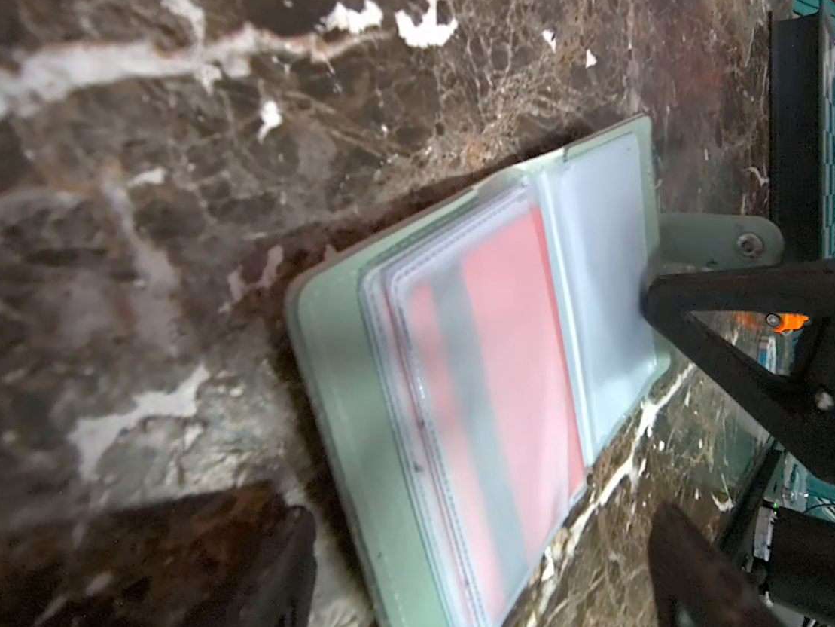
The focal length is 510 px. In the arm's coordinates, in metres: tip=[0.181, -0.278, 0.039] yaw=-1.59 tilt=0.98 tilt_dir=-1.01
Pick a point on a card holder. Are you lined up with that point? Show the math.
Card holder: at (339, 400)
Where the gripper would land if it went straight down: (402, 504)
Offset right in the image ≈ -0.015 m
Offset up in the image ≈ 0.024 m
Image right, in the arm's axes = (cos(yaw), sin(yaw)) = (cos(-1.59), sin(-1.59)) = (-0.019, -1.000)
Image up, in the arm's axes = (-sin(yaw), cos(yaw)) = (1.000, -0.019)
Move = offset right × image right + offset up × image up = -0.015 × (-0.019, -1.000) + 0.024 × (1.000, -0.019) = (0.024, 0.015) m
Target = tip + move = (0.181, -0.278) + (0.024, 0.015) = (0.205, -0.263) m
Length of the move = √(0.024² + 0.015²) = 0.028 m
Lined up (within 0.02 m)? 0.028 ≥ 0.02, so no
